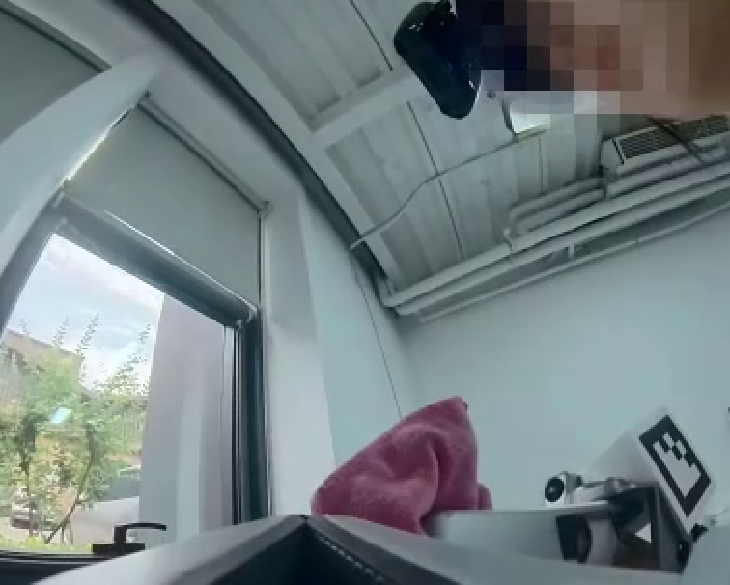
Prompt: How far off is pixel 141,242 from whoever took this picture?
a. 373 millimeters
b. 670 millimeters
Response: b. 670 millimeters

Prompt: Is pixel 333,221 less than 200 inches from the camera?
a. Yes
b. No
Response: a. Yes

